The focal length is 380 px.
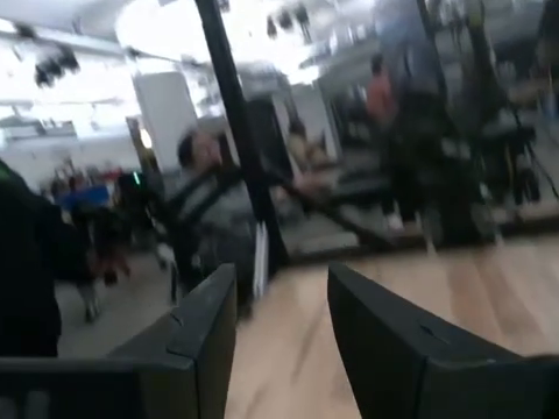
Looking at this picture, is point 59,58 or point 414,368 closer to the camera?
point 414,368

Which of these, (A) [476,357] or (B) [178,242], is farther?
(B) [178,242]

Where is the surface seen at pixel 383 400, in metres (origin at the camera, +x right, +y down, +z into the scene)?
(0.020, 0.037, 0.075)

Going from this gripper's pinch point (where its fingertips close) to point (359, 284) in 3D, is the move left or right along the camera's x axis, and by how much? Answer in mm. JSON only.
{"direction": "right", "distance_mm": 18}

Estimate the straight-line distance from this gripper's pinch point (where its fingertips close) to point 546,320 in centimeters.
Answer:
45.5

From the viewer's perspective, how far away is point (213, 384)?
0.235 feet

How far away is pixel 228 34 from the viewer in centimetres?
75.7

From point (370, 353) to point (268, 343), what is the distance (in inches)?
19.23

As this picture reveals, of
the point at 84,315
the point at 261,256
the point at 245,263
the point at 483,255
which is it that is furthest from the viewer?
the point at 84,315

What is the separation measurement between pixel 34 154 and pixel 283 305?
4.09 metres

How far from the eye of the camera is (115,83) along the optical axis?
13.047 feet

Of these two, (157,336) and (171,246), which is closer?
(157,336)

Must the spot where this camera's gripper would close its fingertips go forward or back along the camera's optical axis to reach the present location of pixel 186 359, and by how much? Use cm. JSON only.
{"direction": "back", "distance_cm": 5.3}

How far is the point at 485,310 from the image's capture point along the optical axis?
49.2 cm

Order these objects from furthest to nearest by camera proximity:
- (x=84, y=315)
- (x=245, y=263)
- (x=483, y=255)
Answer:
(x=84, y=315)
(x=245, y=263)
(x=483, y=255)

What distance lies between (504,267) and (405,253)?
176 mm

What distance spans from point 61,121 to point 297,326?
4.20 meters

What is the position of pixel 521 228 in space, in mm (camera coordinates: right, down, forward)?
(411, 33, 682)

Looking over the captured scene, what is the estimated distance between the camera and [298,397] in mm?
414

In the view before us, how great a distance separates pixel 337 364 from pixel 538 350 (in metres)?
0.20

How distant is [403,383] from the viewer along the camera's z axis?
0.07 m

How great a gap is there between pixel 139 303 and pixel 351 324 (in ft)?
12.42

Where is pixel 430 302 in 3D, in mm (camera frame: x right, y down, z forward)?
(208, 128, 543)

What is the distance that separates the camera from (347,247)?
0.80 meters

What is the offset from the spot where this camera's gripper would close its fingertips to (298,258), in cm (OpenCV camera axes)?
(3.9, 8.8, 71.9)

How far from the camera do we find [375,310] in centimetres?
7.8

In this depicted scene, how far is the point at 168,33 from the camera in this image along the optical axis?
3.76m
